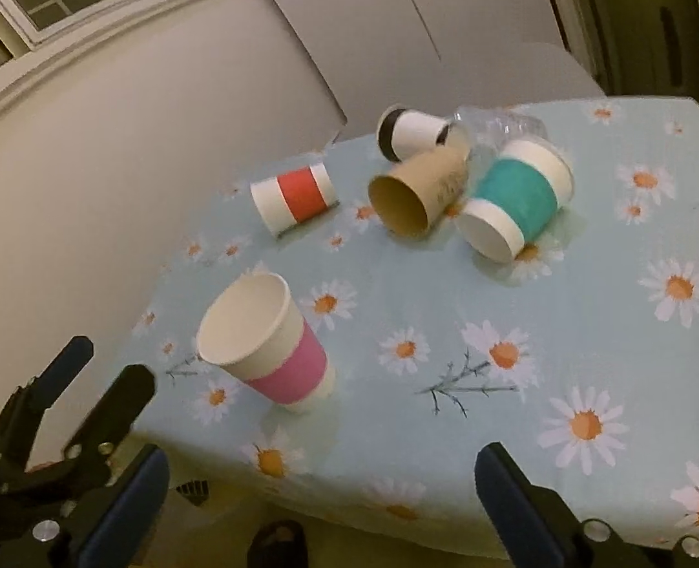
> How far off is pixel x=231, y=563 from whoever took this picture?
Pixel x=231, y=563 sits 24.1 inches from the camera.
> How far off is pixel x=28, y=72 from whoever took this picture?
Pixel x=28, y=72 sits 22.2 inches from the camera.
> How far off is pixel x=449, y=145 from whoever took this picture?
Pixel x=449, y=145 sits 15.2 inches from the camera.
